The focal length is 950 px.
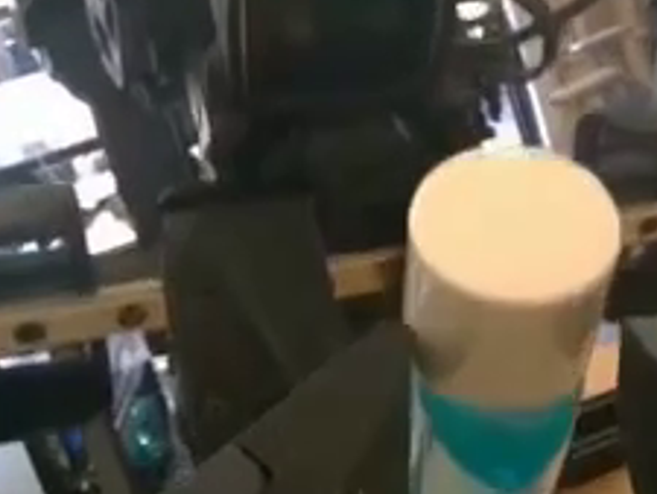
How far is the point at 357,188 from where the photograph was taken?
21.0 cm

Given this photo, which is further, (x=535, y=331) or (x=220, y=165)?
(x=220, y=165)

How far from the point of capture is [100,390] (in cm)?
22.3

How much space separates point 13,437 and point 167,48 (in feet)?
0.450

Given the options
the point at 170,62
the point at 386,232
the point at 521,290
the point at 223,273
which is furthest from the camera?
the point at 170,62

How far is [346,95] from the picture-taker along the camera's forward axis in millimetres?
212

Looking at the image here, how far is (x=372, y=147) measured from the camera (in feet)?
0.694

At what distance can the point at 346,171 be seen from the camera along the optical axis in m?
0.210

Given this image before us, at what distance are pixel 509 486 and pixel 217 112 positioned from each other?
0.122 metres

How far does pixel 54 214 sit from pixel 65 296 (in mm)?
18

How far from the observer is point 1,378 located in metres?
0.213

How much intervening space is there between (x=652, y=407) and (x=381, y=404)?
28 millimetres

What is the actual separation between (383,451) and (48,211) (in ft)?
0.426

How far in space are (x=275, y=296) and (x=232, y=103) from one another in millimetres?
52

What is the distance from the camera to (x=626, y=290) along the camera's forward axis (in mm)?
234

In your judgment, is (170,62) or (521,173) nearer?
(521,173)

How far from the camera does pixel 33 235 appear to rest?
195 millimetres

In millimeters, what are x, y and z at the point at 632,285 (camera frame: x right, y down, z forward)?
(77, 10, 233)

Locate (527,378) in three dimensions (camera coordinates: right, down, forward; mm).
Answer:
(21, 14, 101)

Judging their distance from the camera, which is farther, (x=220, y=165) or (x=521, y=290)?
(x=220, y=165)

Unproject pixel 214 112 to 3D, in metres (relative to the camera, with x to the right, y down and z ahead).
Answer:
(-0.025, -0.030, 0.214)

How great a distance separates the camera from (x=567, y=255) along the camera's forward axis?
0.313ft

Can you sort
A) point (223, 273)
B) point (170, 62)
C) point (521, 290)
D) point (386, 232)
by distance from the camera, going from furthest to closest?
point (170, 62)
point (386, 232)
point (223, 273)
point (521, 290)
